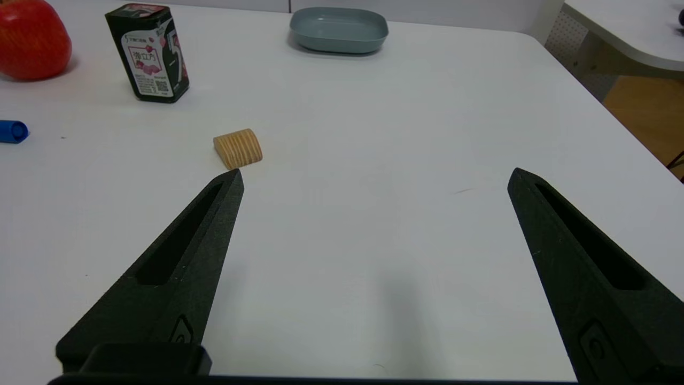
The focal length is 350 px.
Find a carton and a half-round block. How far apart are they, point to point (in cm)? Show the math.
Carton: at (150, 51), depth ≈ 30.9 cm
Half-round block: at (238, 148), depth ≈ 27.8 cm
Offset across the image ≈ 12.8 cm
Depth offset = 30.9 - 27.8 = 3.1 cm
Straight-line distance = √(offset across the image² + depth offset²) = √(12.8² + 3.1²) = 13.2 cm
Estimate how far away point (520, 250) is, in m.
0.238
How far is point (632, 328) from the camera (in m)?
0.062
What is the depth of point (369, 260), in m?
0.224
